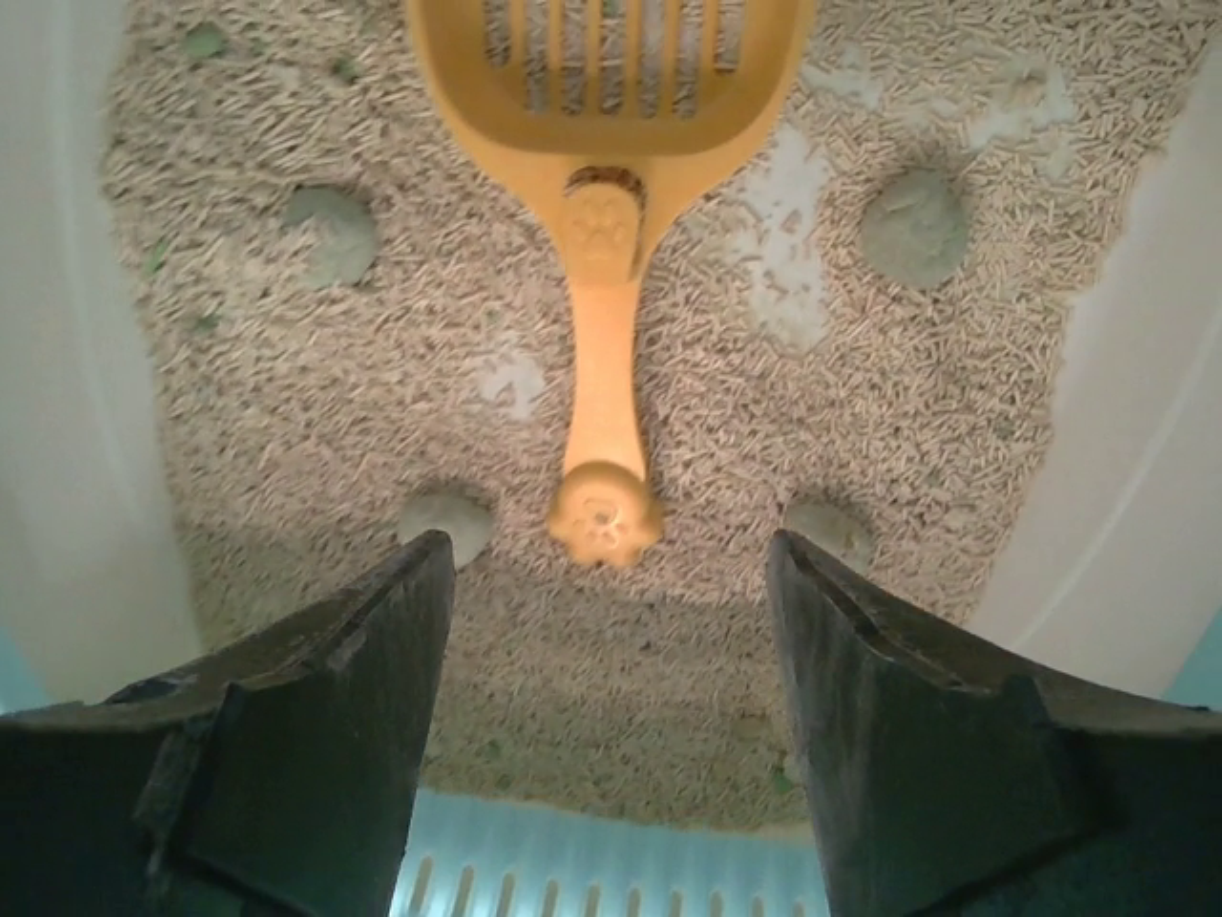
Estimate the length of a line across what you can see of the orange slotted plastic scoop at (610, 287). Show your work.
True span ≈ 16.1 cm
Endpoints: (610, 60), (610, 562)
Span in the image = 562 - 60 = 502 px
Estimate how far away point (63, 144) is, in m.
0.19
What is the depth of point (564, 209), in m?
0.20
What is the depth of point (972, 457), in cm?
25.6
